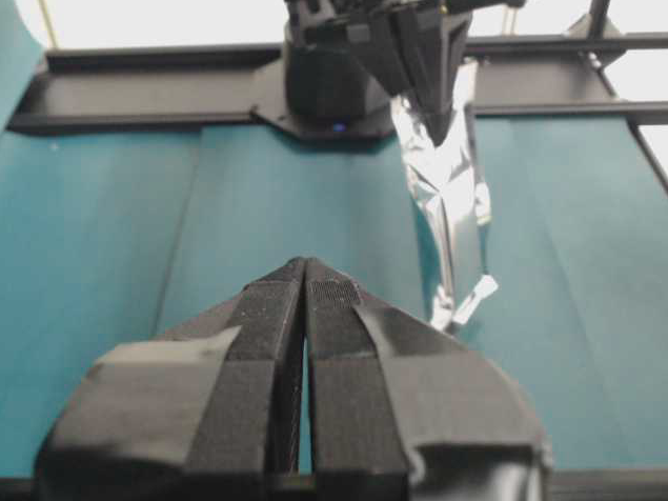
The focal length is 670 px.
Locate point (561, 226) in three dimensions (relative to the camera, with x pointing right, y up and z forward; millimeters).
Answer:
(199, 21, 591)

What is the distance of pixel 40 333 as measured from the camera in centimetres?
51.9

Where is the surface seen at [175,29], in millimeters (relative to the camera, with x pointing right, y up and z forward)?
(-284, 394, 1186)

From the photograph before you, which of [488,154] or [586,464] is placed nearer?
[586,464]

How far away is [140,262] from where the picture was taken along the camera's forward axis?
57.6cm

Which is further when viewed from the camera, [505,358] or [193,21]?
[193,21]

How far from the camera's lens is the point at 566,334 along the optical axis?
19.70 inches

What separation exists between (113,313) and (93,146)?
0.257 m

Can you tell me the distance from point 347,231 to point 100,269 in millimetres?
216

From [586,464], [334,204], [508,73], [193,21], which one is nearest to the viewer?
[586,464]

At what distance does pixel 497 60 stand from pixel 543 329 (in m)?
0.436

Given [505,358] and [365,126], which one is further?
[365,126]

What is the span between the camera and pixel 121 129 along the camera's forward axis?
0.733 m

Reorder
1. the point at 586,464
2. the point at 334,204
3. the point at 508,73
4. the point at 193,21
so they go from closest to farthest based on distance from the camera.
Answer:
the point at 586,464
the point at 334,204
the point at 508,73
the point at 193,21

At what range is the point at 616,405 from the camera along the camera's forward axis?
0.454 metres

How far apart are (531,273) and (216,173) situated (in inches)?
12.41

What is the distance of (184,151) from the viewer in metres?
0.704

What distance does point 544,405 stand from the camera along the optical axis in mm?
455

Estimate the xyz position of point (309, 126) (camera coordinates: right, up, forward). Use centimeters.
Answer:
(-2.5, 12.8, 69.4)

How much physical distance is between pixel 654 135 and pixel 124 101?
590 millimetres

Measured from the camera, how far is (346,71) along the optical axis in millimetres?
662

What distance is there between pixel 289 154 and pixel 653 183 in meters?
0.352

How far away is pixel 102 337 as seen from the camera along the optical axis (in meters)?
0.513
